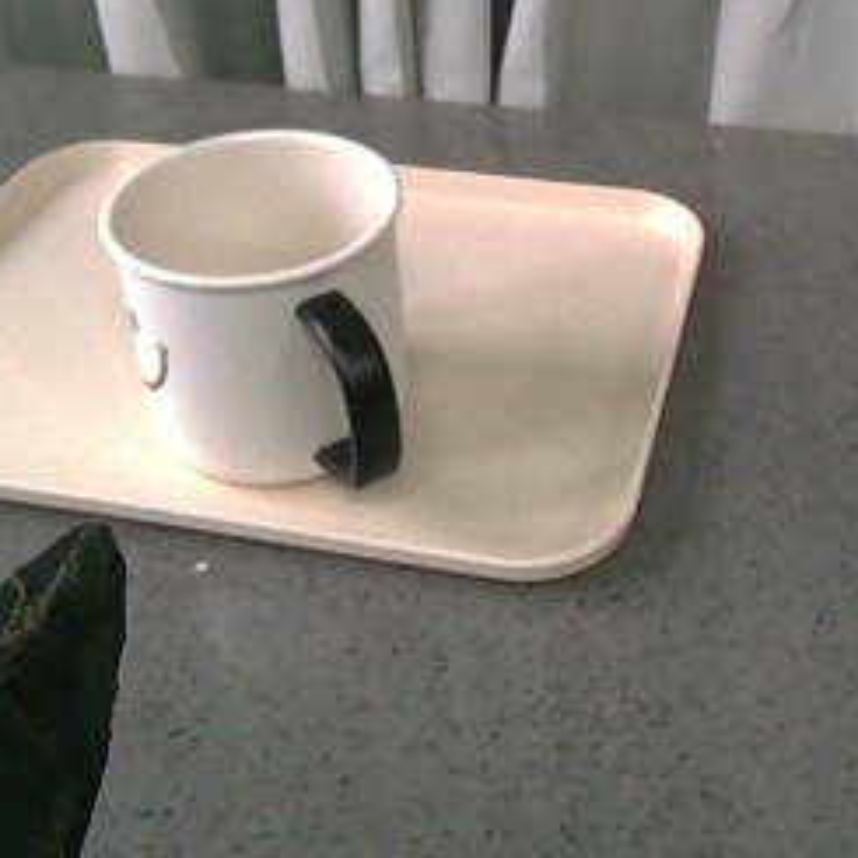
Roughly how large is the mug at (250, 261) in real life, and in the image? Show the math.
Actual size ≈ 11.8 cm
Edges: (248, 135), (256, 481)
Size in pixels = √((256 − 248)² + (481 − 135)²) = 346 px
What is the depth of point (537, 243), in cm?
59.2
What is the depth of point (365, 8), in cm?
69.6
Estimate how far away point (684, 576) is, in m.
0.43
